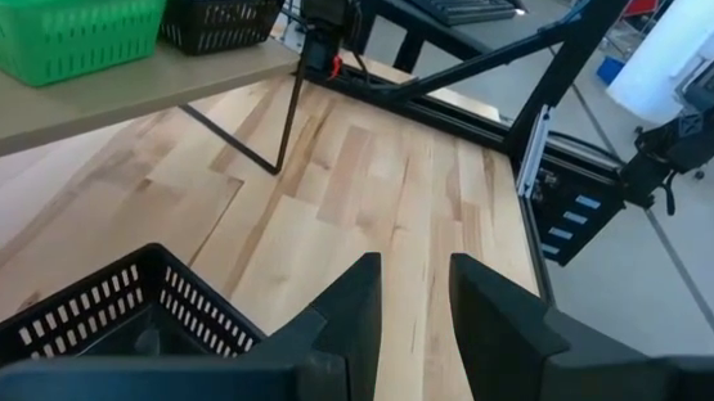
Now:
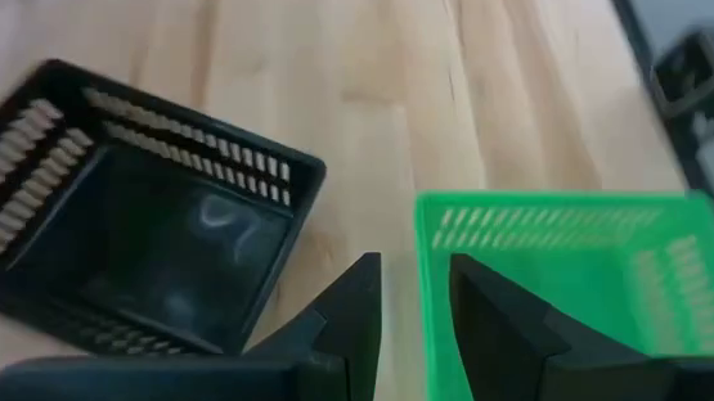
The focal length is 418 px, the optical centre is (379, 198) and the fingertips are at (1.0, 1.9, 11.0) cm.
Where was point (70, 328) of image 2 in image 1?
out of view
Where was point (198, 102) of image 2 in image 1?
[228, 295]
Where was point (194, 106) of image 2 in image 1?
[223, 294]
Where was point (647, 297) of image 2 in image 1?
out of view
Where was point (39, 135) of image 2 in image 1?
[118, 288]
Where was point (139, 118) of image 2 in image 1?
[185, 293]
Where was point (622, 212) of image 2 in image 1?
out of view
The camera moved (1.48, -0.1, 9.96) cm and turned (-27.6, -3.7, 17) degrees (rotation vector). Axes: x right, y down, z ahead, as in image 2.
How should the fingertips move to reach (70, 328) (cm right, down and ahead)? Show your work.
Same point in image 1: out of view, so can't triangulate
Estimated depth: about 18.8 cm
Right of the camera: about -14.1 cm
Down from the camera: about 5.9 cm
From the fingertips = (right, down, depth) - fingertips = (-14.1, 5.9, 18.8) - (1.0, 1.9, 11.0) = (-15.1, 4.0, 7.8) cm
Would closing now pinch that exact spot? no
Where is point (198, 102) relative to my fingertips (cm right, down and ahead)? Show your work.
Same point in image 1: (228, 295)
Lens distortion: small
Corrected for the turn = (228, 295) rotated by (27.6, 3.7, -17) degrees = (264, 128)
Disparity in x = 264 - 198 = 66 px
Pixels from centre = 264 - 379 = -115 px
Depth = (focal length * move right - pixels from centre * move ahead) / disparity = (418 * 1.48 - (-115) * 9.96) / 66 = (618.64 - (-1145.4)) / 66 = 1764.04 / 66 = 26.7 cm
Right of the camera = (x - centre x) * depth / focal length = (198 - 379) * 26.7 / 418 = -11.6 cm
Down from the camera = (y - centre y) * depth / focal length = (102 - 198) * 26.7 / 418 = -6.1 cm
From the fingertips = (right, down, depth) - fingertips = (-11.6, -6.1, 26.7) - (1.0, 1.9, 11.0) = (-12.6, -8.0, 15.7) cm
Would closing now pinch that exact spot? no
